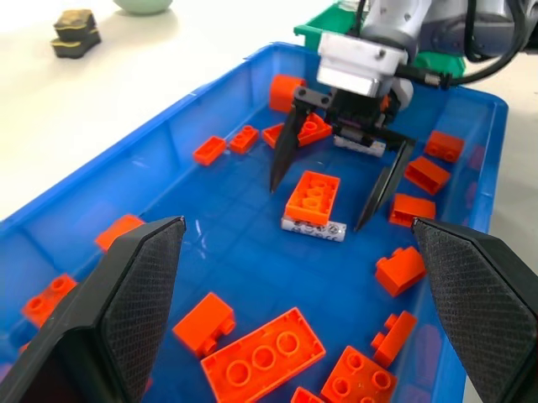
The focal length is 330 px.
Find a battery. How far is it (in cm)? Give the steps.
Position in the image: (333, 231)
Opposite edges: (281, 220), (345, 233)
Apparent size = √((345 - 281)² + (233 - 220)²) = 65 px
Actual size ≈ 4.6 cm
Distance from the camera = focal length × actual size / apparent size = 330 × 4.6 / 65 = 23.4 cm
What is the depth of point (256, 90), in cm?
33.9
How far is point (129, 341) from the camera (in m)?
0.064
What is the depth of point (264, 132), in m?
0.306
